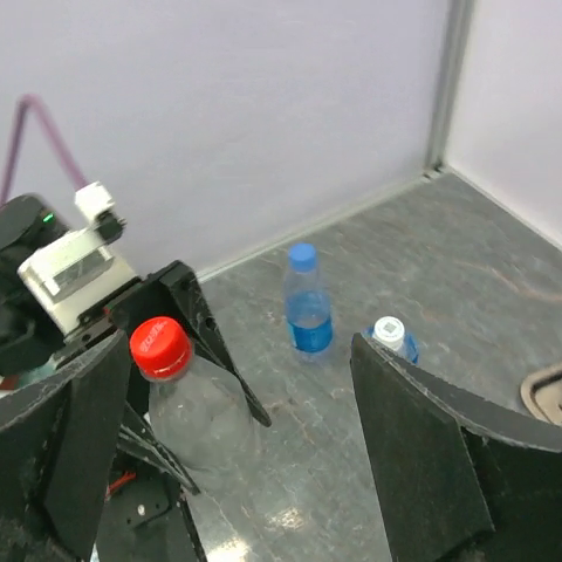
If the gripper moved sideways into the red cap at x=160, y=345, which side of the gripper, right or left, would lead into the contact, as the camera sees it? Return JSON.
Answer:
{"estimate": "left"}
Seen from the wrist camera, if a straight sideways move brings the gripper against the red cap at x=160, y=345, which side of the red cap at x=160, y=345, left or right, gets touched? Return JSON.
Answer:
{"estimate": "right"}
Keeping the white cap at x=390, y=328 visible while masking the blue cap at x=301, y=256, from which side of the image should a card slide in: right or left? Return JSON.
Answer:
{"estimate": "left"}
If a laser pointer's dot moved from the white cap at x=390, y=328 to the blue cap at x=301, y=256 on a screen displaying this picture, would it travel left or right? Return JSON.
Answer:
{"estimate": "left"}
